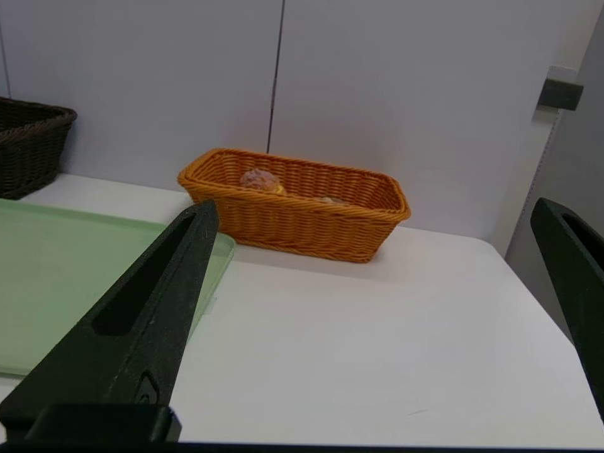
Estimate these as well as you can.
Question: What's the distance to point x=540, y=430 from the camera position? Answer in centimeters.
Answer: 30.8cm

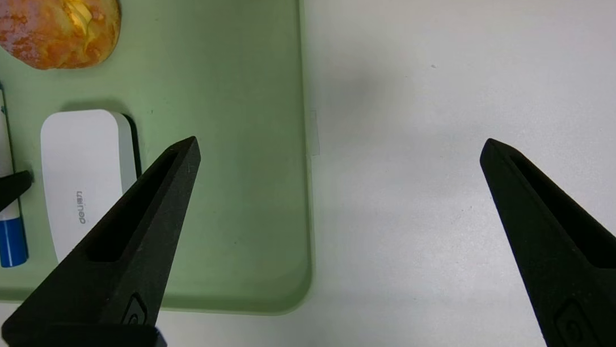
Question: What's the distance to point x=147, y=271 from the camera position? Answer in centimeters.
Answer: 7.9cm

